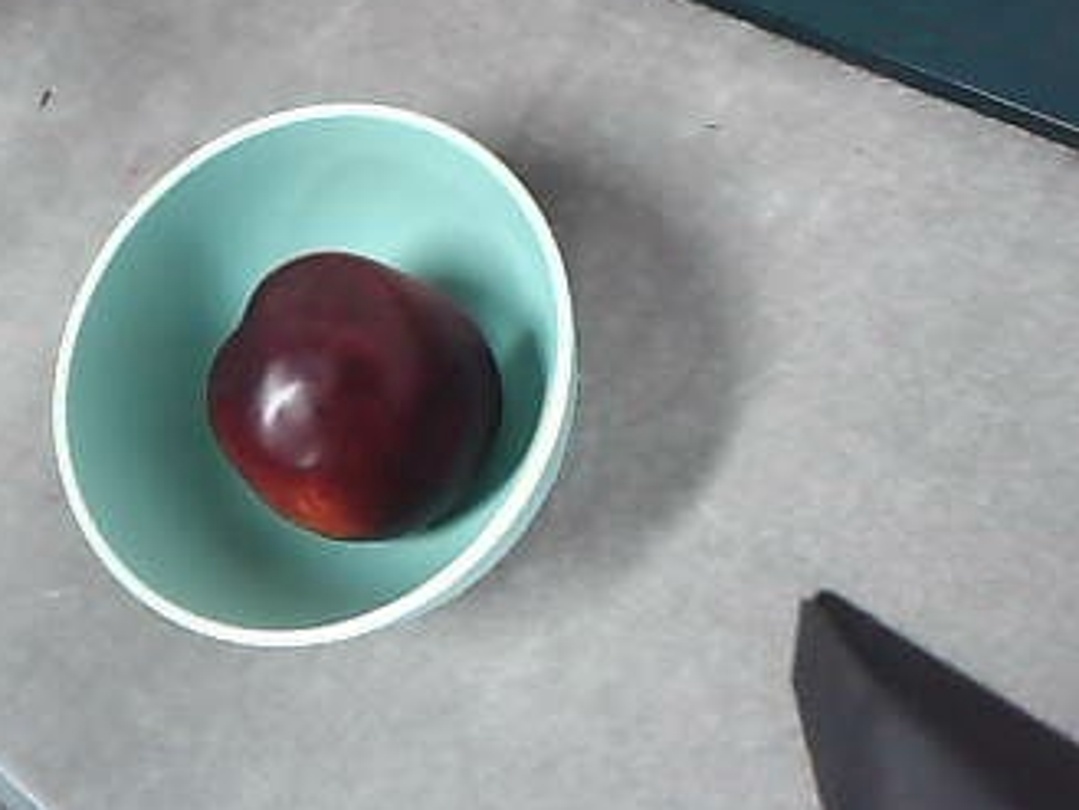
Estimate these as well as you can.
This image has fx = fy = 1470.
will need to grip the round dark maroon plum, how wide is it Maybe 6cm.
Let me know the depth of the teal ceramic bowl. 33cm or so.
